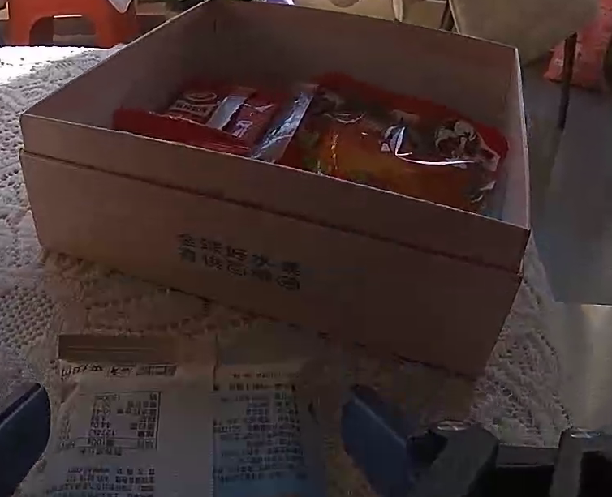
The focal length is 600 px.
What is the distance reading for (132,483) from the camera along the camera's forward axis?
0.564 feet

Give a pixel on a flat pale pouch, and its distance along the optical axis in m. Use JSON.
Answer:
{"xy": [169, 458], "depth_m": 0.181}

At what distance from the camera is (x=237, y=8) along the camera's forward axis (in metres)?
0.351

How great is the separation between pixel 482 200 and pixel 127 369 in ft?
0.549

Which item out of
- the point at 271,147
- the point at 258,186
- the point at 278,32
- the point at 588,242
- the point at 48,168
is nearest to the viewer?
the point at 258,186

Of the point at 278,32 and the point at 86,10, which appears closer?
the point at 278,32

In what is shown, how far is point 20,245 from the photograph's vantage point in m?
0.255

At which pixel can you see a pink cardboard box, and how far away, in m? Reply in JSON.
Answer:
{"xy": [266, 263], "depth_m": 0.217}

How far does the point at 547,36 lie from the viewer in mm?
1427

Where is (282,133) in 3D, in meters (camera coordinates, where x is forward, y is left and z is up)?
(0.294, 0.011, 0.056)

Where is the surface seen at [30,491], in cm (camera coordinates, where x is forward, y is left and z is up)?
(16.3, 8.3, -7.7)

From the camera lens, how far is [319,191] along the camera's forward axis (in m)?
0.195

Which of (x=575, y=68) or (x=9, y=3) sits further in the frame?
(x=575, y=68)

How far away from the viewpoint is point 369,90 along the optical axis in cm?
28.7

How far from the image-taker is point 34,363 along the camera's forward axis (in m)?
0.204

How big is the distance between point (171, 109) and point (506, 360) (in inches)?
8.63

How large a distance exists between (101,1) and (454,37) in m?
1.545

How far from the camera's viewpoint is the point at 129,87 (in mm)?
290

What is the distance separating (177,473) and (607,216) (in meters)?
1.382
